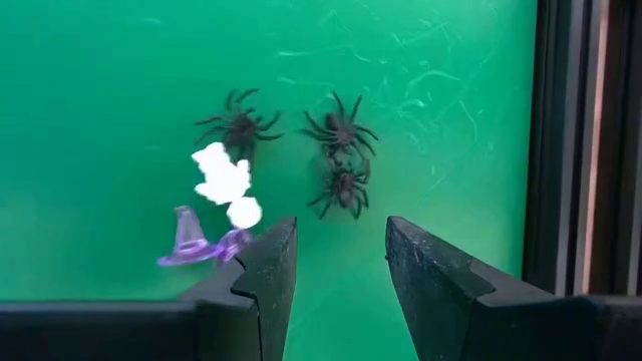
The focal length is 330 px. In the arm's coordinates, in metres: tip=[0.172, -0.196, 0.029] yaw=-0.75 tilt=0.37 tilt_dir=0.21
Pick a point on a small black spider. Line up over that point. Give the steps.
Small black spider: pixel (344, 192)
Going straight down, the gripper lands at: (324, 216)
Offset right in the image ≈ 0.009 m
Offset up in the image ≈ 0.011 m
Image right, in the arm's axes = (cos(yaw), sin(yaw)) = (cos(-0.75), sin(-0.75)) = (0.732, -0.682)
Image up, in the arm's axes = (-sin(yaw), cos(yaw)) = (0.682, 0.732)
Move = offset right · image right + offset up · image up = 0.009 · (0.732, -0.682) + 0.011 · (0.682, 0.732) = (0.014, 0.002) m
Target = tip + move = (0.172, -0.196) + (0.014, 0.002) = (0.186, -0.194) m
Length of the move = √(0.014² + 0.002²) = 0.014 m
Already lined up (within 0.02 m)? 0.014 < 0.02, so yes
